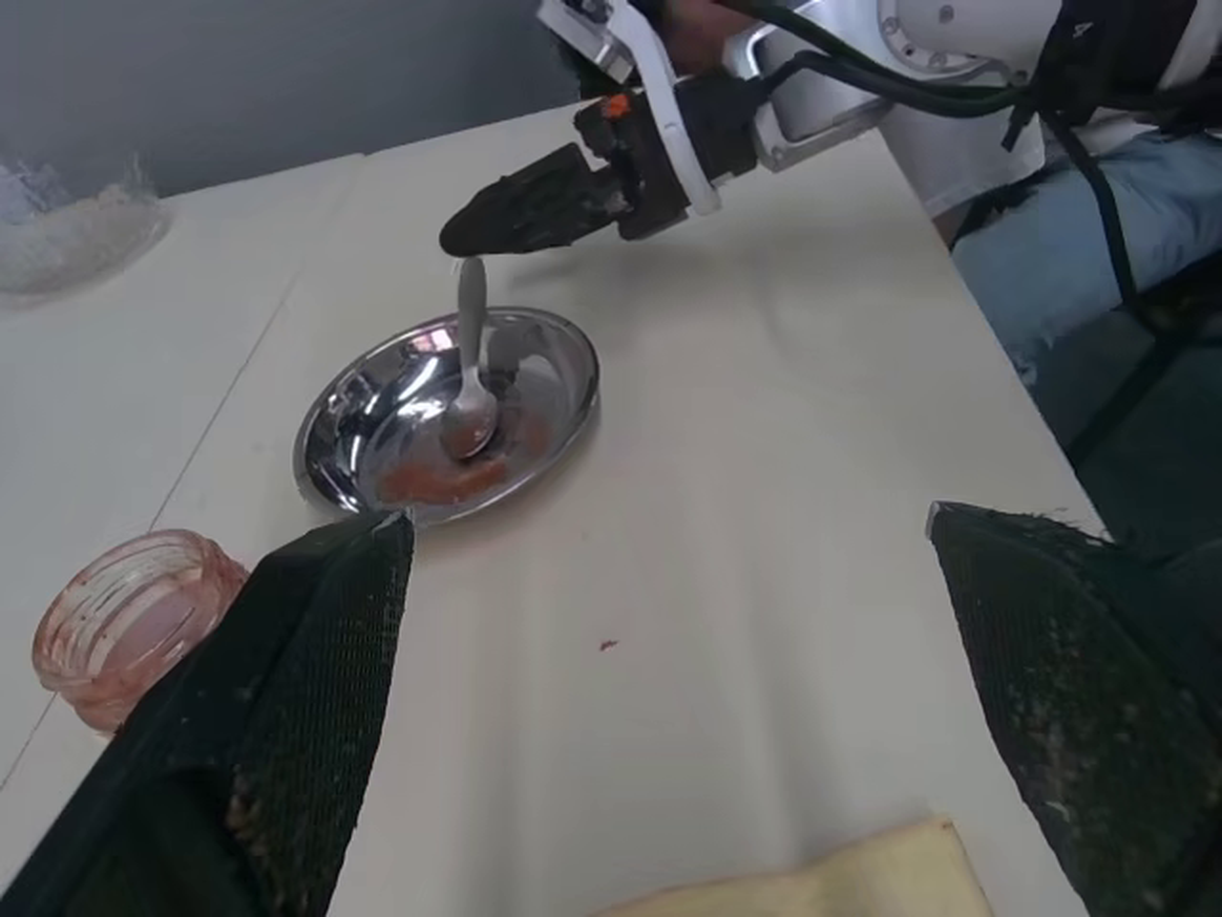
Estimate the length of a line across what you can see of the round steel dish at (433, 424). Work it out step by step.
Real span ≈ 13.9 cm
Opposite edges: (298, 486), (593, 352)
Span in the image = √((593 − 298)² + (486 − 352)²) = 324 px
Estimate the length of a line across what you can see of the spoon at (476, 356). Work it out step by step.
Real span ≈ 9.0 cm
Opposite edges: (465, 458), (486, 274)
Span in the image = √((486 − 465)² + (458 − 274)²) = 185 px
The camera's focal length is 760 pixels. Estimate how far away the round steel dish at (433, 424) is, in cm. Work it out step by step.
Distance = focal length × real span / span in the image = 760 × 13.9 / 324 = 32.6 cm
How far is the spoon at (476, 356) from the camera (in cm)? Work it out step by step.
Distance = focal length × real span / span in the image = 760 × 9.0 / 185 = 37.0 cm
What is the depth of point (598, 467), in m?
0.319
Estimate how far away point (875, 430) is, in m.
0.298
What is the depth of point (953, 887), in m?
0.182
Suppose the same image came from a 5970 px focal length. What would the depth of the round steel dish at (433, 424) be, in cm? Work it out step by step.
Distance = focal length × real span / span in the image = 5970 × 13.9 / 324 = 256.1 cm
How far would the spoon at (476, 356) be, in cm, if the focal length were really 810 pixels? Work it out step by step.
Distance = focal length × real span / span in the image = 810 × 9.0 / 185 = 39.4 cm
